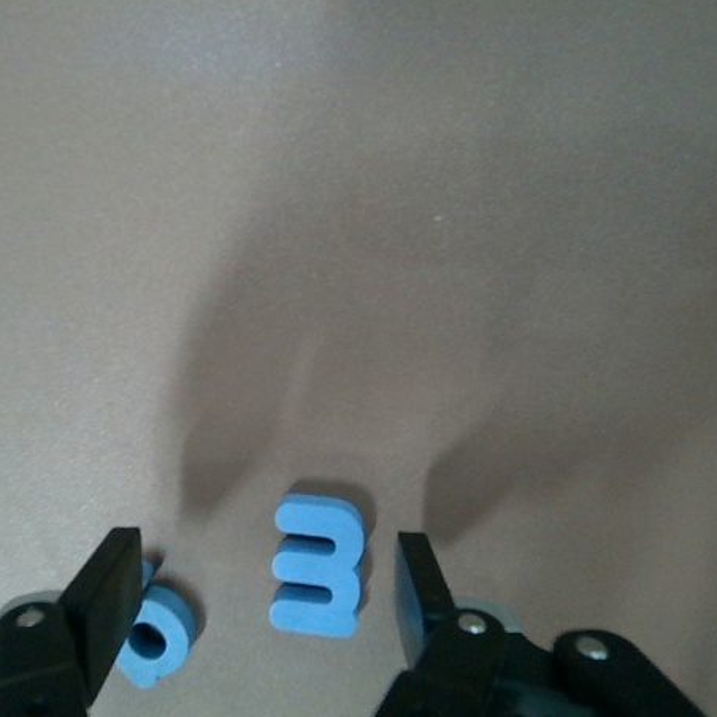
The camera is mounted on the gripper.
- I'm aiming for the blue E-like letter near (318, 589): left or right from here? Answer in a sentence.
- With respect to the fingers, the blue E-like letter near (318, 589) is located on the right.
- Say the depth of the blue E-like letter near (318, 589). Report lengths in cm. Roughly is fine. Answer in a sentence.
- From the look of it, the blue E-like letter near (318, 589) is 17 centimetres from the camera.
